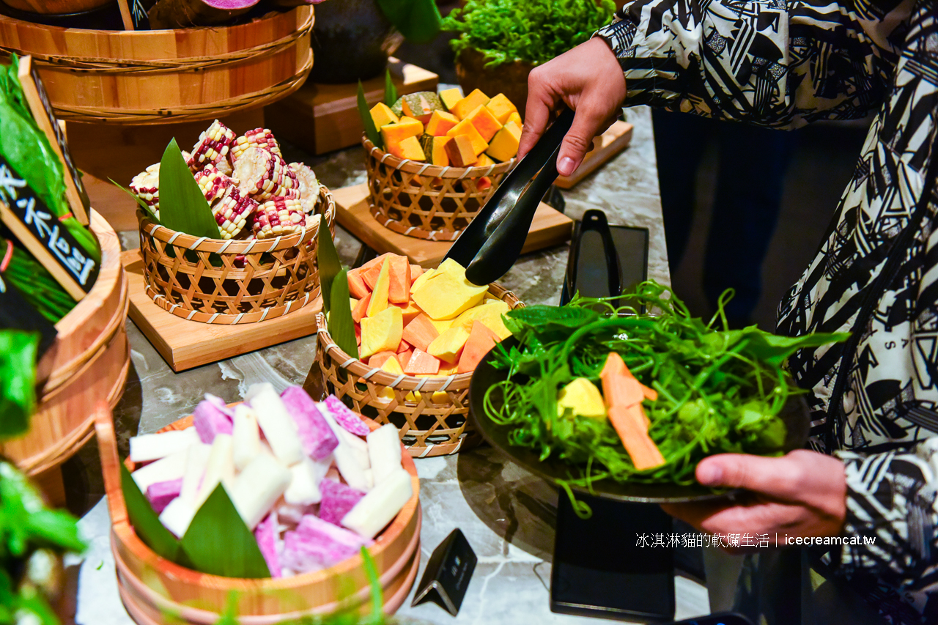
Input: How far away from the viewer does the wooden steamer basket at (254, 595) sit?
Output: 60.7 centimeters
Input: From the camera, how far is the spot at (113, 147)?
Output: 107.3 centimeters
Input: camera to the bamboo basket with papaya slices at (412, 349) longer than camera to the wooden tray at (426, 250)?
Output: nope
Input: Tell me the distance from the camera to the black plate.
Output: 66.5 centimeters
